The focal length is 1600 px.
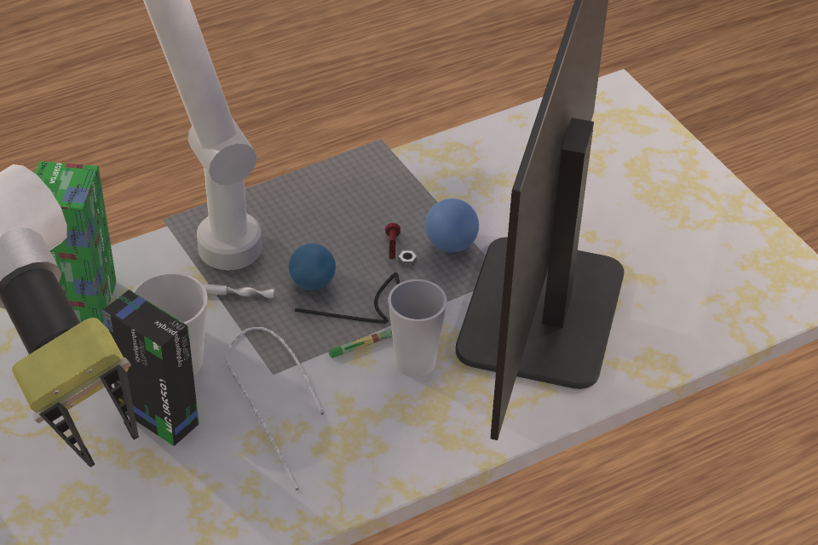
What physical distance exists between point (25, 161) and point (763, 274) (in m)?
1.693

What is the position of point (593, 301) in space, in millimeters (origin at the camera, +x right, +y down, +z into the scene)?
(221, 34, 1922)

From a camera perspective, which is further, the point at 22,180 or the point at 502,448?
the point at 502,448

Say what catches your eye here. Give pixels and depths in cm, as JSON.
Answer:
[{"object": "monitor", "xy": [548, 243], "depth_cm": 178.6}, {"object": "ball", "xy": [312, 266], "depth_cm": 189.9}]

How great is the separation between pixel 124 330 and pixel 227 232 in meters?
0.287

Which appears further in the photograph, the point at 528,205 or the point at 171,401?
the point at 171,401

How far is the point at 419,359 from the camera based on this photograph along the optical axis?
1.818 m

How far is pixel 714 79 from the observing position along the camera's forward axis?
3.385 m

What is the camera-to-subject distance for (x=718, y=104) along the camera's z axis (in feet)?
10.913

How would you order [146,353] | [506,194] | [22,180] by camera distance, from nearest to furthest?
[22,180]
[146,353]
[506,194]

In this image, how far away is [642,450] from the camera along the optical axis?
105.03 inches

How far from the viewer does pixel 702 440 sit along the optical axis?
8.812 feet

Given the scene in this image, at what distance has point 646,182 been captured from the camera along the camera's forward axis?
82.34 inches

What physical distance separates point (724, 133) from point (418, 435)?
1.672 metres

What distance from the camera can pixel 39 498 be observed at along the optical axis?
1.711 metres

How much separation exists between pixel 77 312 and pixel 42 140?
1.402 meters

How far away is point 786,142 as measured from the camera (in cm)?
324.3

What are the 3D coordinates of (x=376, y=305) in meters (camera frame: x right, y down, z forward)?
(-0.039, 0.039, 1.917)
